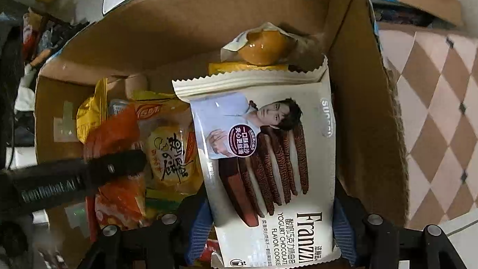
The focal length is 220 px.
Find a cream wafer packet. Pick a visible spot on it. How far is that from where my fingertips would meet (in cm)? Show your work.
Where the fingertips would meet: pixel (272, 181), depth ~ 12.9 cm
Cream wafer packet: pixel (265, 127), depth ~ 8.9 cm
Forward = object depth - fingertip depth = 8.9 - 12.9 = -4.0 cm
Right of the fingertips ~ -0.3 cm
Down from the fingertips ~ -3.4 cm
Distance = sqrt(forward**2 + right**2 + down**2) = sqrt((-4.0)**2 + (-0.3)**2 + (-3.4)**2) = 5.3 cm
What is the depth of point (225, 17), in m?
0.16
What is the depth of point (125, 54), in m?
0.18
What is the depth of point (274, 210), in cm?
9.3
